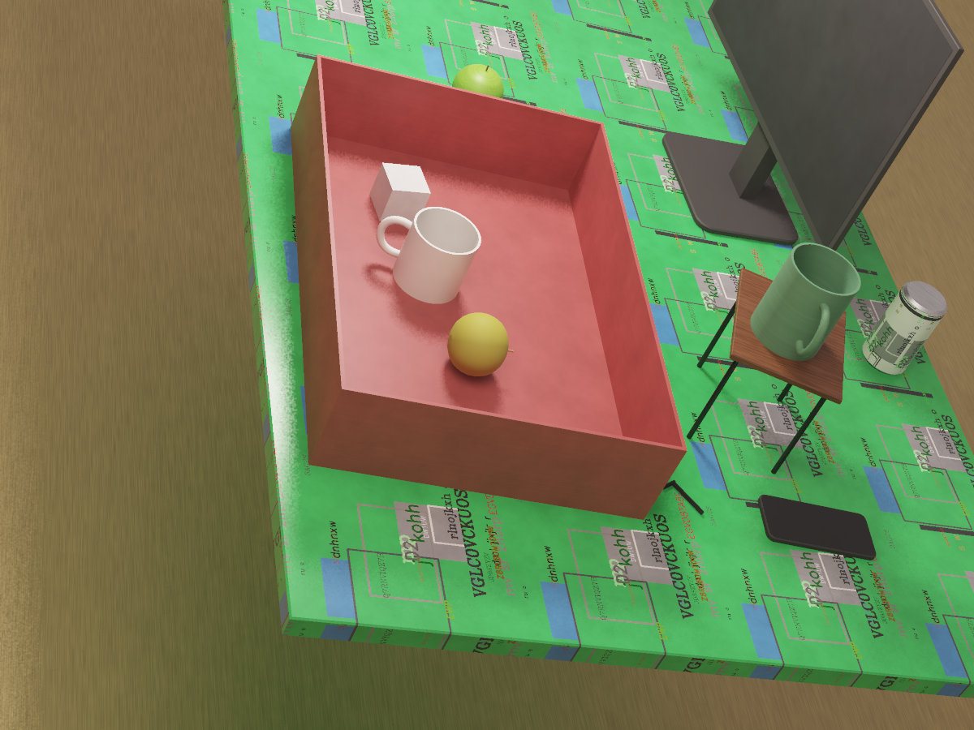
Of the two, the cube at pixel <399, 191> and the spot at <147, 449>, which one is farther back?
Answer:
The spot at <147, 449> is the farther one.
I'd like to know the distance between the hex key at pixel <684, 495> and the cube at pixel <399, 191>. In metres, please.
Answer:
Straight line: 0.52 m.
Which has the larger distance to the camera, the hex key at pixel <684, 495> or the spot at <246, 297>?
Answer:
The spot at <246, 297> is further.
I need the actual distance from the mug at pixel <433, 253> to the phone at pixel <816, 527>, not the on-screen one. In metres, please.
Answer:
They're about 0.56 m apart.
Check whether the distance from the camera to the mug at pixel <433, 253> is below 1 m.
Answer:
No
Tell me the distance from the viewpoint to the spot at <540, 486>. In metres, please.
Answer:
2.02 m.
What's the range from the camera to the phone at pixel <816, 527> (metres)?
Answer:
About 2.17 m from the camera.
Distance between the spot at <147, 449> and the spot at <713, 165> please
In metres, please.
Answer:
It comes to 0.99 m.
